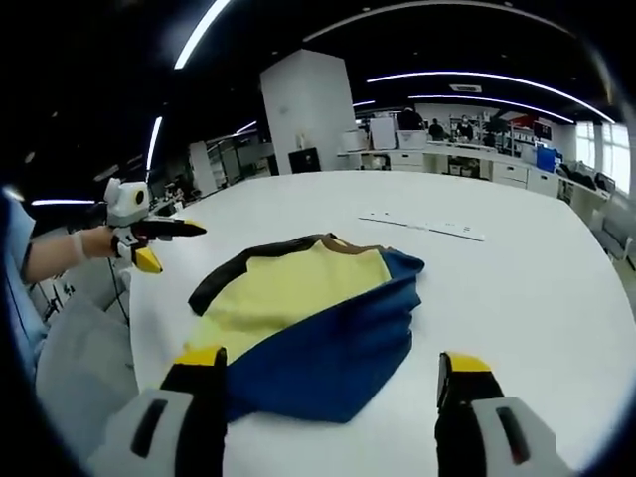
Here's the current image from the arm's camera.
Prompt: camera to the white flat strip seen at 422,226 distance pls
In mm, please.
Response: 410mm or so.

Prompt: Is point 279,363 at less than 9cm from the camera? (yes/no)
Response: No

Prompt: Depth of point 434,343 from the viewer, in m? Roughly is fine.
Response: Somewhere near 0.19m.

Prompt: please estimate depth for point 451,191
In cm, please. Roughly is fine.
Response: It's roughly 60cm from the lens.

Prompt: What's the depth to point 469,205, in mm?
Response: I'd estimate 476mm.

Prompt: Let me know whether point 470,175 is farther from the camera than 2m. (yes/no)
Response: Yes

